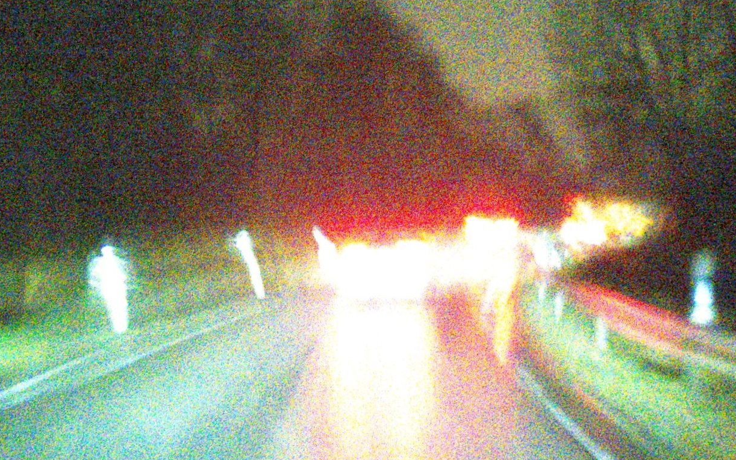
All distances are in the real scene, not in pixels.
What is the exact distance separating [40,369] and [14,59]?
17305 millimetres

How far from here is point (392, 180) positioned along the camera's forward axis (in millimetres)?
54056

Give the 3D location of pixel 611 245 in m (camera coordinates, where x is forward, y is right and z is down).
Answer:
(42.88, 10.51, 0.66)

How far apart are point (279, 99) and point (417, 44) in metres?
16.1

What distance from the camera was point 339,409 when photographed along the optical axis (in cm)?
831

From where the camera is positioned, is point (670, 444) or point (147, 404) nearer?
point (670, 444)

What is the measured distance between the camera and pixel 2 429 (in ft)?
23.1

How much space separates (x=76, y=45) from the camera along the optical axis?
27085 millimetres

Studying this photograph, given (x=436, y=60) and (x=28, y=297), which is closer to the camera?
(x=28, y=297)

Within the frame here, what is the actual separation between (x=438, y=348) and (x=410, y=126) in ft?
112

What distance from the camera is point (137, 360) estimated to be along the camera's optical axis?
10585 millimetres

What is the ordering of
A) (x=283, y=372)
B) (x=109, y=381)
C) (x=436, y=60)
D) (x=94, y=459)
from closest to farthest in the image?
(x=94, y=459), (x=109, y=381), (x=283, y=372), (x=436, y=60)

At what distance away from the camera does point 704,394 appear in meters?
8.28

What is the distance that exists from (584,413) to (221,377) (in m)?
3.51

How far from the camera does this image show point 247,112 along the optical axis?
41.8 meters

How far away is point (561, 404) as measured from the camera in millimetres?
8855

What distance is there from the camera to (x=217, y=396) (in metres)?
8.53

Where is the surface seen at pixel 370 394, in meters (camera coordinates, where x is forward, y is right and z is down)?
(8.82, 0.01, 1.42)

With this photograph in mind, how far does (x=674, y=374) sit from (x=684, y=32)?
124 feet

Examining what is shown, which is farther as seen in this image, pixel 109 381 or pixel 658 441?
pixel 109 381

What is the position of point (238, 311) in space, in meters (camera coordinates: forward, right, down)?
(16.29, -2.19, 1.31)

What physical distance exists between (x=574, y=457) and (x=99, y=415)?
366 cm

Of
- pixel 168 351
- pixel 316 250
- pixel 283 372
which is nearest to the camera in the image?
pixel 283 372
